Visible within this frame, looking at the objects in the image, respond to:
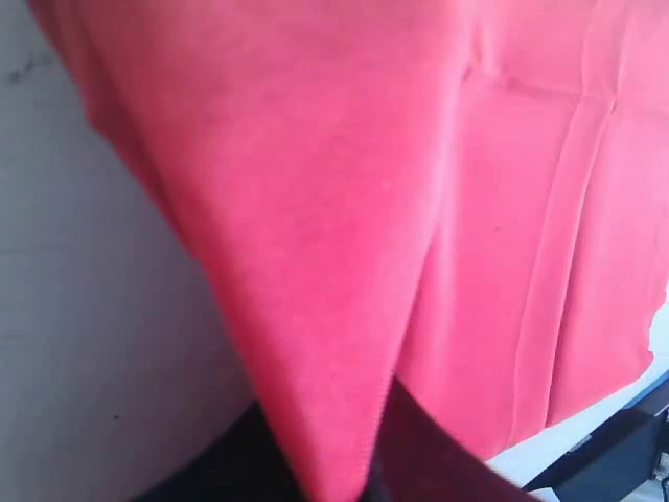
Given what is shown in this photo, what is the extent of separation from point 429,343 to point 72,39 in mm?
241

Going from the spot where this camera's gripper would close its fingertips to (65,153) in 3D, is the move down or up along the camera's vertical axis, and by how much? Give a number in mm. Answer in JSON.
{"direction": "up", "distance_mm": 57}

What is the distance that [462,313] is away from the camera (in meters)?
0.327

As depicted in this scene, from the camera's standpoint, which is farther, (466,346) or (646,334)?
(646,334)

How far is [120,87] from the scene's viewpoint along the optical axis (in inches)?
6.97

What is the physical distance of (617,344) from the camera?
0.489m

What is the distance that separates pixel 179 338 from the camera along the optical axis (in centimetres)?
21.2

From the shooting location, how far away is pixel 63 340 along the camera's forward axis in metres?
0.185

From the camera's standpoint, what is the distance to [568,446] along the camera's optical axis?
1.616 ft

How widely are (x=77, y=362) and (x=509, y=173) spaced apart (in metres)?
0.259

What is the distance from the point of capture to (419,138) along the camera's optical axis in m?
0.266

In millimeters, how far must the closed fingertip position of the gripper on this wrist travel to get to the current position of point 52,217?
115

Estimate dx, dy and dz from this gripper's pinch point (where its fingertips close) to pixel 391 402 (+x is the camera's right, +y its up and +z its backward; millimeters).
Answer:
(8, 3, 34)

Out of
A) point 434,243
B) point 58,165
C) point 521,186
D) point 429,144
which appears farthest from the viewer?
point 521,186

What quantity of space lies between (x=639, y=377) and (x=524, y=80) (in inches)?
15.24

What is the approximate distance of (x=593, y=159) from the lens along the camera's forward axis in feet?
1.259

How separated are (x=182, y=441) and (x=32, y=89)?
0.152 meters

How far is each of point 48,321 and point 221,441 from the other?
13.6 centimetres

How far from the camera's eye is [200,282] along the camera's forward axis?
212 millimetres

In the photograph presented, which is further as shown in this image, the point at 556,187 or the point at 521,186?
the point at 556,187

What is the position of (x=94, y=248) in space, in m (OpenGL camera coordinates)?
(-0.085, -0.007, -0.184)

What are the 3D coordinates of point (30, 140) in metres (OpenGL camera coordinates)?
(-0.096, 0.028, -0.165)

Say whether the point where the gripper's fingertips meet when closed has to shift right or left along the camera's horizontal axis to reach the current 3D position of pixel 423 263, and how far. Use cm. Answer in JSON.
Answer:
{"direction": "right", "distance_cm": 5.0}

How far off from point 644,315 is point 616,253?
12.3cm

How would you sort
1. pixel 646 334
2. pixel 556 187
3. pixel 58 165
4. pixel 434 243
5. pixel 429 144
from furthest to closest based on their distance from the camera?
pixel 646 334 > pixel 556 187 > pixel 434 243 > pixel 429 144 > pixel 58 165

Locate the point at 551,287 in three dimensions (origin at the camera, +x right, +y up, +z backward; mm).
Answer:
(165, -44, -389)
